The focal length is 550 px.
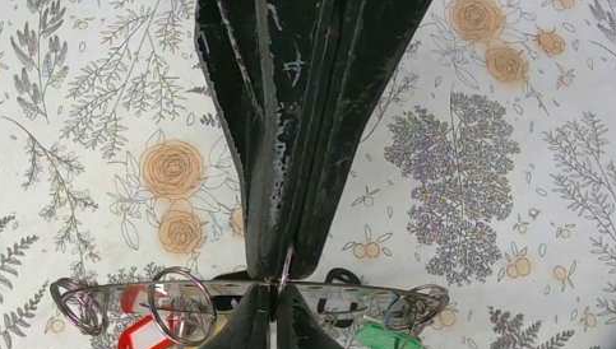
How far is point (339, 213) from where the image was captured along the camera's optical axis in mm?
349

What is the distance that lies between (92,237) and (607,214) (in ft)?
1.08

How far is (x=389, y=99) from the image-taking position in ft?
1.24

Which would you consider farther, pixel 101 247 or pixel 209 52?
pixel 101 247

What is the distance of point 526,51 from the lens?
0.40 metres

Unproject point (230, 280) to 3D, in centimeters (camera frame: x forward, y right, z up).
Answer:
(31.0, -4.5, -6.1)

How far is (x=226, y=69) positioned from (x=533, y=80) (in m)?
0.30

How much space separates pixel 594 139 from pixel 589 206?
0.05 meters

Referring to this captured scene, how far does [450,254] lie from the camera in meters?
0.35

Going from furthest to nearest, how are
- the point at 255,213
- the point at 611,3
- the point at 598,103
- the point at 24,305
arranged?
the point at 611,3, the point at 598,103, the point at 24,305, the point at 255,213

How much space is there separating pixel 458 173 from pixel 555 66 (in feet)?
0.36

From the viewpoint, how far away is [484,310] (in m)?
0.34

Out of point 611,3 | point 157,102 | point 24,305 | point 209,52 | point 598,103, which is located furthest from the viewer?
point 611,3

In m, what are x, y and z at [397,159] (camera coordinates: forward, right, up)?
(0.365, 0.057, 0.009)

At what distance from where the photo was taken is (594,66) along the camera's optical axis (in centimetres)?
40.5

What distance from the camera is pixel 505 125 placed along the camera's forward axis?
382mm

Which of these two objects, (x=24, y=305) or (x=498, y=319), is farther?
(x=498, y=319)

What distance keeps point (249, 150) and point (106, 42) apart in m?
0.27

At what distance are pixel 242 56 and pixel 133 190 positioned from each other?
8.74 inches

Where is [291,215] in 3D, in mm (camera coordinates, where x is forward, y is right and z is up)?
(129, -4, -10)

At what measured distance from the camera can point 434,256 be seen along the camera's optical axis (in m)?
0.35

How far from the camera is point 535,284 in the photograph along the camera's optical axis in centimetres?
34.7

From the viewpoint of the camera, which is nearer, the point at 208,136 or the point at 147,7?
the point at 208,136
